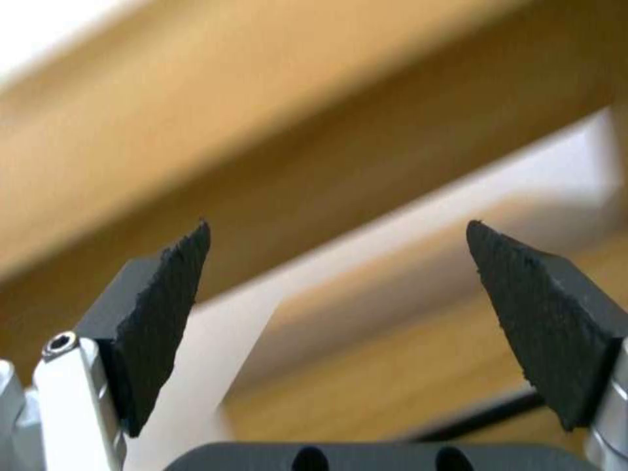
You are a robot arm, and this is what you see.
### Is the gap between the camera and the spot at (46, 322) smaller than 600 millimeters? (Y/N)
Y

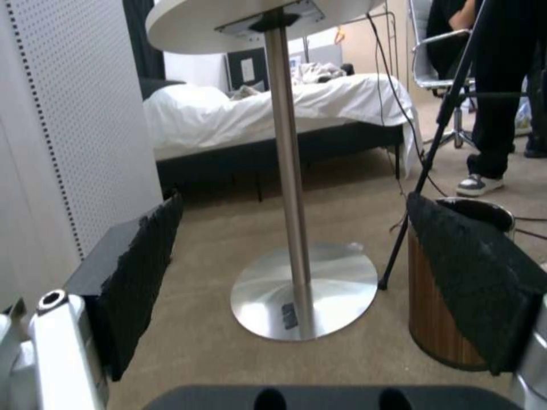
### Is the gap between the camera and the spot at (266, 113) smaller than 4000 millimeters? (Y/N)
Y

